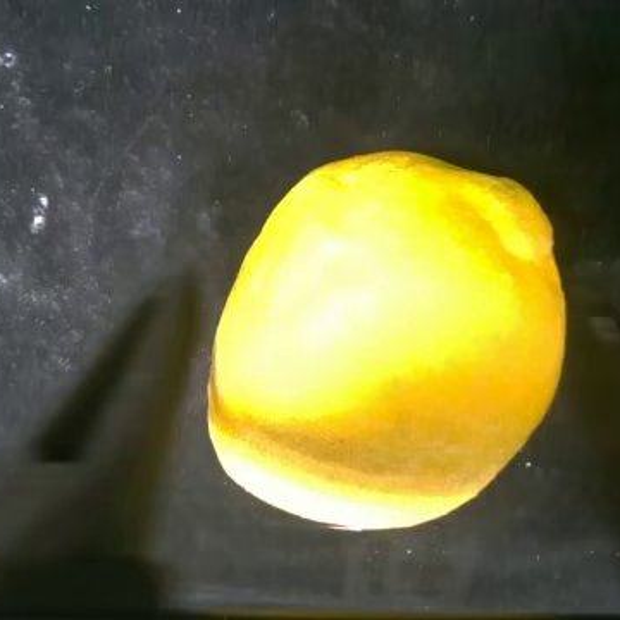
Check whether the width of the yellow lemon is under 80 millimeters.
Yes

